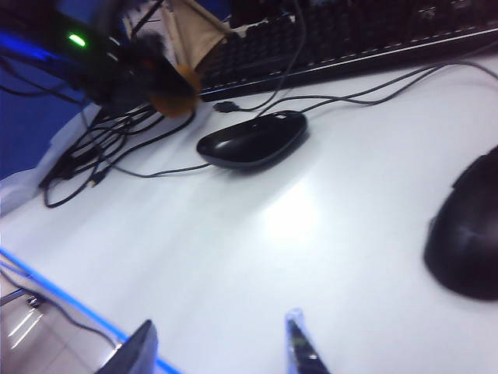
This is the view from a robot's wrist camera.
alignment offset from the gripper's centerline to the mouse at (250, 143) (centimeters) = right: 0.1, then down: 5.5
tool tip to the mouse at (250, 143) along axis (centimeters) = 23.4
